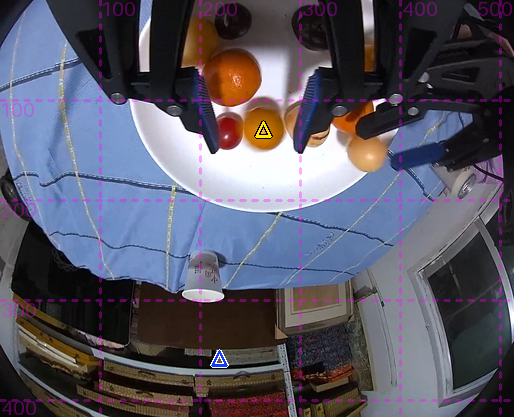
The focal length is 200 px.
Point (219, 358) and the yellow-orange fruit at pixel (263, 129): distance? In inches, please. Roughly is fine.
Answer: 49 inches
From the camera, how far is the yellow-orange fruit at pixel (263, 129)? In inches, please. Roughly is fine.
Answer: 6 inches
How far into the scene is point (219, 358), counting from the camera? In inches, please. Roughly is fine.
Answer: 34 inches
